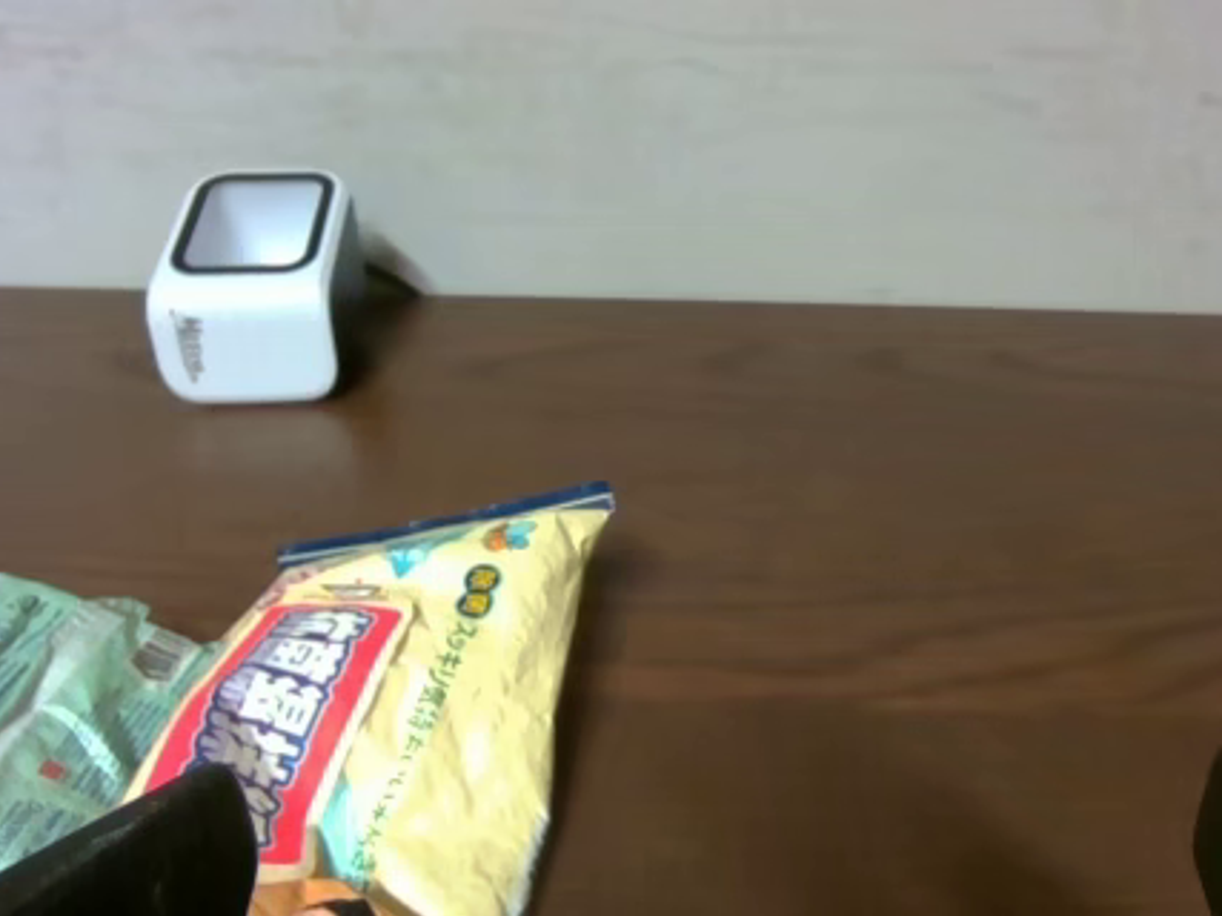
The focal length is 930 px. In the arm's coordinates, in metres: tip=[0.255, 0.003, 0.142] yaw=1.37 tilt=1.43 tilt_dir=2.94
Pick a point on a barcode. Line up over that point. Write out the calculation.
Barcode: at (161, 654)
Where the gripper would land: below the image
Offset right in the image ~ -0.175 m
Offset up in the image ~ 0.160 m
Image right, in the arm's axes = (cos(yaw), sin(yaw)) = (cos(1.37), sin(1.37)) = (0.199, 0.980)
Image up, in the arm's axes = (-sin(yaw), cos(yaw)) = (-0.980, 0.199)
Move = offset right * image right + offset up * image up = -0.175 * (0.199, 0.980) + 0.160 * (-0.980, 0.199) = (-0.192, -0.140) m
Goal = tip + move = (0.255, 0.003) + (-0.192, -0.140) = (0.063, -0.137) m
Distance to move = sqrt((-0.192)**2 + (-0.140)**2) = 0.238 m
Lined up to begin with (within 0.02 m)? 0.238 >= 0.02, so no
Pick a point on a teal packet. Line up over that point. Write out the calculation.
Teal packet: at (72, 676)
Where the gripper would land: below the image
Offset right in the image ~ -0.185 m
Offset up in the image ~ 0.135 m
Image right, in the arm's axes = (cos(yaw), sin(yaw)) = (cos(1.37), sin(1.37)) = (0.199, 0.980)
Image up, in the arm's axes = (-sin(yaw), cos(yaw)) = (-0.980, 0.199)
Move = offset right * image right + offset up * image up = -0.185 * (0.199, 0.980) + 0.135 * (-0.980, 0.199) = (-0.169, -0.154) m
Goal = tip + move = (0.255, 0.003) + (-0.169, -0.154) = (0.086, -0.151) m
Distance to move = sqrt((-0.169)**2 + (-0.154)**2) = 0.229 m
Lined up to begin with (within 0.02 m)? 0.229 >= 0.02, so no
